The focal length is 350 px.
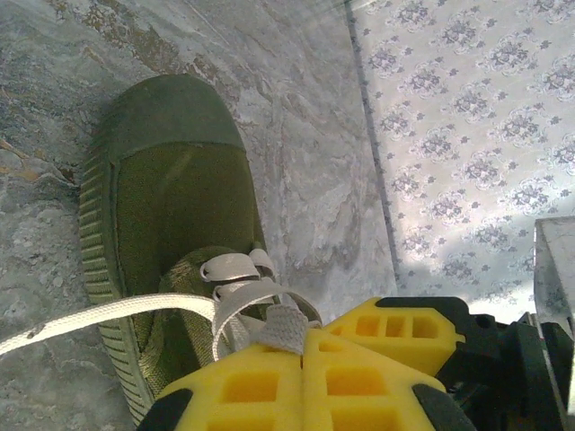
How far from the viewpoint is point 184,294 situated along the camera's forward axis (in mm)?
139

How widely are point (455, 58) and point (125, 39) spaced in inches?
22.45

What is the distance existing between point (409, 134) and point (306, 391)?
0.649 metres

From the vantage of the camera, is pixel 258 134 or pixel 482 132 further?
pixel 482 132

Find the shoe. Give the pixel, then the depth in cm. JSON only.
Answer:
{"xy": [171, 189], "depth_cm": 15.7}

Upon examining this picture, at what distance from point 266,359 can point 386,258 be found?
547 millimetres

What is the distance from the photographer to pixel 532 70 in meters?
0.546

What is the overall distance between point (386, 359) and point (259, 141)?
0.800 feet

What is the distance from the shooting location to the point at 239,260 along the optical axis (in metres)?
0.154

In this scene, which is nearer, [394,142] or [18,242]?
[18,242]

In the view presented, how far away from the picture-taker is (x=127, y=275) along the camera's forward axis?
136 millimetres

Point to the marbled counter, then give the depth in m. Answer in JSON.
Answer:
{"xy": [305, 136], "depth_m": 0.375}

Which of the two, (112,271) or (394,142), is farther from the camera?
(394,142)

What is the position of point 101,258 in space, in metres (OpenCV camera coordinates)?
(-0.074, 0.016, 0.136)

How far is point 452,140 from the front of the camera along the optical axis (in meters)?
0.616

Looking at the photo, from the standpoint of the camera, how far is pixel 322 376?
6.8 cm

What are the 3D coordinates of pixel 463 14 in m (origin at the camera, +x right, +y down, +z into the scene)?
(0.282, -0.332, 0.574)

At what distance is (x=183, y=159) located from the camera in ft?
0.540

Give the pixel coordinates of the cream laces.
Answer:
(286, 328)

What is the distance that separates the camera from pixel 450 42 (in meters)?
0.590
